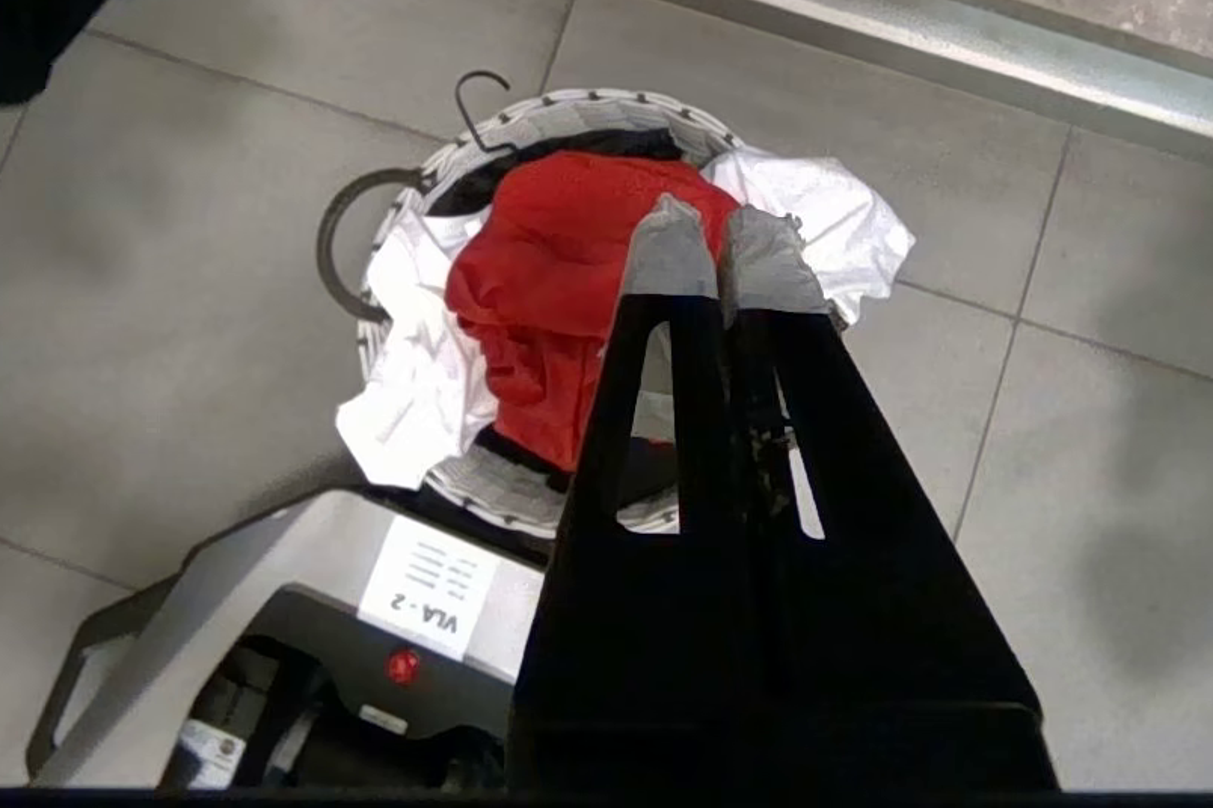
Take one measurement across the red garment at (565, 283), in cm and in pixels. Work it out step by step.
Physical size ~ 21.1 cm
Endpoints: (493, 390), (649, 159)
Size in pixels = sqrt((649 - 493)**2 + (390 - 159)**2) = 279 px
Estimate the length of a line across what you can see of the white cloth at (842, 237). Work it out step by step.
Physical size ~ 15.2 cm
Endpoints: (758, 150), (891, 288)
Size in pixels = sqrt((891 - 758)**2 + (288 - 150)**2) = 192 px
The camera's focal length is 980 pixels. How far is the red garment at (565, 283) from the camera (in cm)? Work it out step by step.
Depth = focal length * physical size / size in pixels = 980 * 21.1 / 279 = 74.1 cm
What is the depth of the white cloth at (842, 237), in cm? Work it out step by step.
Depth = focal length * physical size / size in pixels = 980 * 15.2 / 192 = 77.6 cm
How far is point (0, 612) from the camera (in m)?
1.109
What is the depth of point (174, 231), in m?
1.154
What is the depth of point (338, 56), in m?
1.163
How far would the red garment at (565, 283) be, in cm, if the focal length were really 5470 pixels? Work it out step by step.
Depth = focal length * physical size / size in pixels = 5470 * 21.1 / 279 = 413.7 cm
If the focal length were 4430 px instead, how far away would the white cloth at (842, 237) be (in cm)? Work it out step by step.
Depth = focal length * physical size / size in pixels = 4430 * 15.2 / 192 = 350.7 cm
